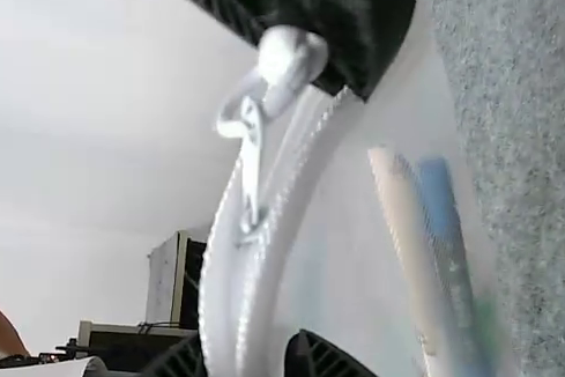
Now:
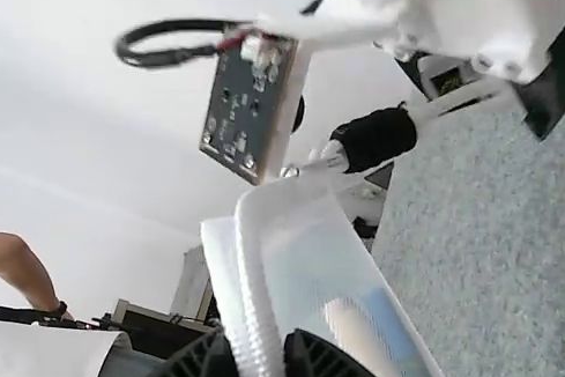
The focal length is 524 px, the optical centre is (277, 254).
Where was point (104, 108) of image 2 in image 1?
[56, 129]
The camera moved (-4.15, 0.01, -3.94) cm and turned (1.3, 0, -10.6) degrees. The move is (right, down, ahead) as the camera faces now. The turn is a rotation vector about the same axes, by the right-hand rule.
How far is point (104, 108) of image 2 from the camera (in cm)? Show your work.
Same point in image 1: (56, 129)
Lens distortion: small
Corrected for the turn = (56, 129) rotated by (-1.3, 0, 10.6) degrees = (83, 103)
Disparity in x = 83 - 104 = -21 px
Pixels from centre = 83 - 277 = -194 px
Depth = (focal length · move right - pixels from centre · move ahead) / disparity = (524 · (-4.15) - (-194) · (-3.94)) / (-21) = (-2174.6 - 764.36) / (-21) = -2938.96 / (-21) = 140.0 cm
